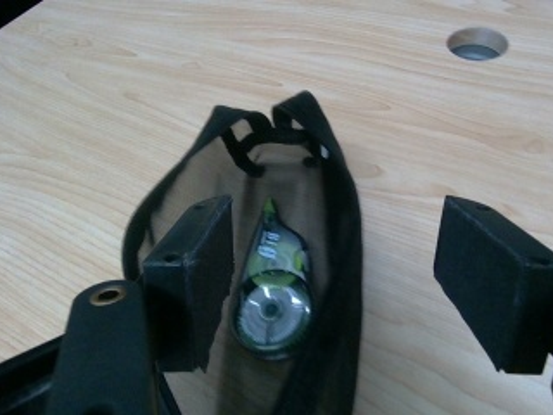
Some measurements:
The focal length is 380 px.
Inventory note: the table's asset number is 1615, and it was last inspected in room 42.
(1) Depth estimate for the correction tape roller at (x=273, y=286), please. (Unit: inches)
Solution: around 8.2 inches
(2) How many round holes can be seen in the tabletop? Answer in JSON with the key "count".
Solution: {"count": 1}
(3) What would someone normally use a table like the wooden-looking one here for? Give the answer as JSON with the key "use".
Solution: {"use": "working at or placing things on"}
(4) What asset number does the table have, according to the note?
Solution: Asset number 1615
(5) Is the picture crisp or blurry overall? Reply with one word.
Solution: Blurry
